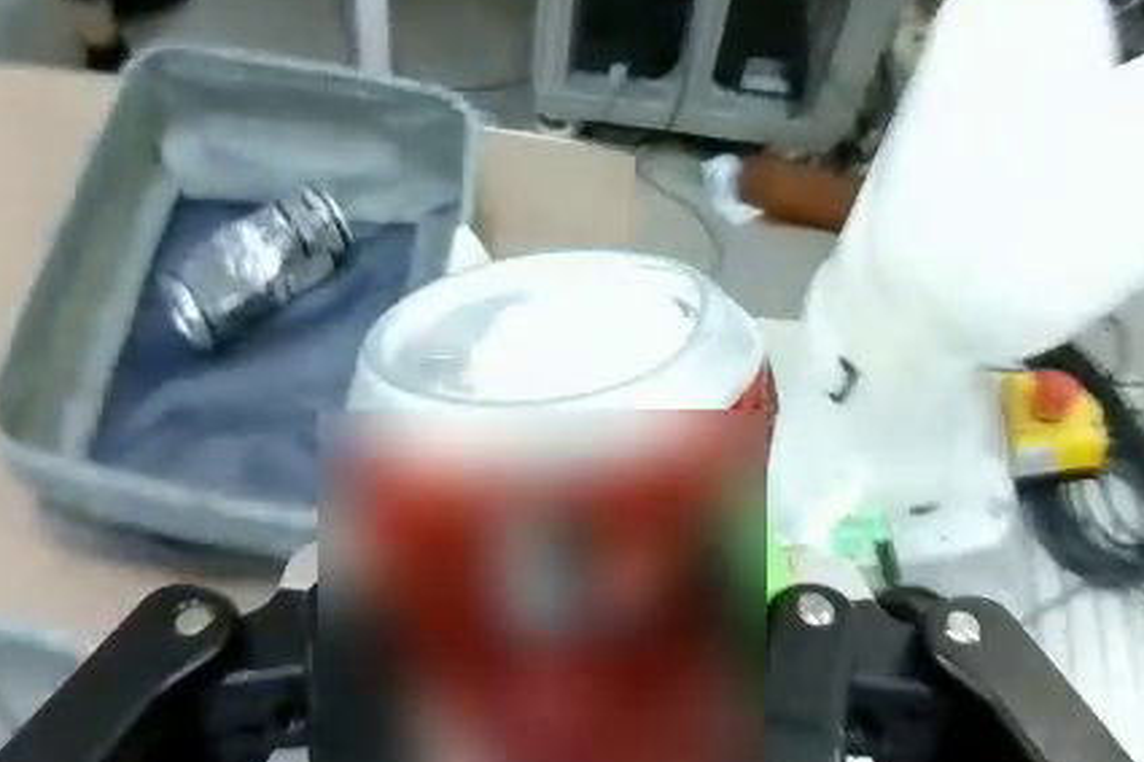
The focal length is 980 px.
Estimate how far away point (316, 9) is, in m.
2.15
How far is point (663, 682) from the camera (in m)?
0.08
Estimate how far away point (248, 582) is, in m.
0.49
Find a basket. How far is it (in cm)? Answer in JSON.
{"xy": [90, 308], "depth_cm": 54.2}
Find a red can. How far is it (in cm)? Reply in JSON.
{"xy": [558, 539], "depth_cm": 8.8}
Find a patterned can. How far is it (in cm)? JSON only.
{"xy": [257, 267], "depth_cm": 56.0}
